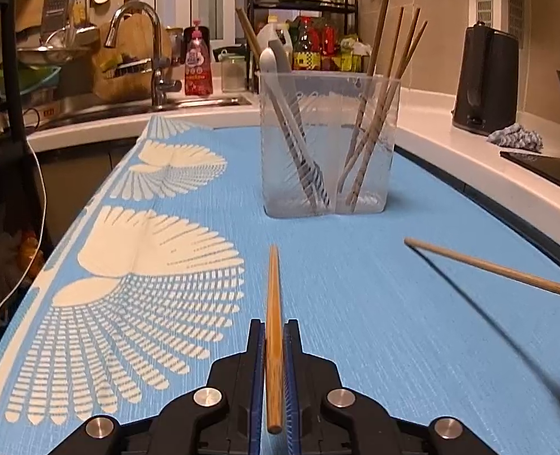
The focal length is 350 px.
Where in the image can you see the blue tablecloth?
(415, 326)

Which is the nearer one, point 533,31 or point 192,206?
point 192,206

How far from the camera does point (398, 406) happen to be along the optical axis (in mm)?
165

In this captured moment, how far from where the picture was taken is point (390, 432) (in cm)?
6.4

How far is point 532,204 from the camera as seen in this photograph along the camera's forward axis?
33.2 cm

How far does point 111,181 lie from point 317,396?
439 millimetres

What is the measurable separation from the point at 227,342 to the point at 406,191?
13.55 inches

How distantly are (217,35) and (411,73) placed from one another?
2.630 ft

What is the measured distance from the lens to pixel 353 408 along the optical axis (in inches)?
2.88

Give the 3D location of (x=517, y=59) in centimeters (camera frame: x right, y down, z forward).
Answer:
(53.1, -38.3, 57.9)

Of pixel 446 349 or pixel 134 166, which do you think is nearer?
pixel 446 349

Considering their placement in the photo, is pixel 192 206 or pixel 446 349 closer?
pixel 446 349

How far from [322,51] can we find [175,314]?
1.19m

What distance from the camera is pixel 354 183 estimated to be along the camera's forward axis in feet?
1.24

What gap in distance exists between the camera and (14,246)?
707 millimetres

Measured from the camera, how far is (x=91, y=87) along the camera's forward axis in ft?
3.67

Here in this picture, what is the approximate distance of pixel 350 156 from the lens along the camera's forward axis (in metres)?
0.36

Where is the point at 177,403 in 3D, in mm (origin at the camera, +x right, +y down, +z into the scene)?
(-25, 42, 74)
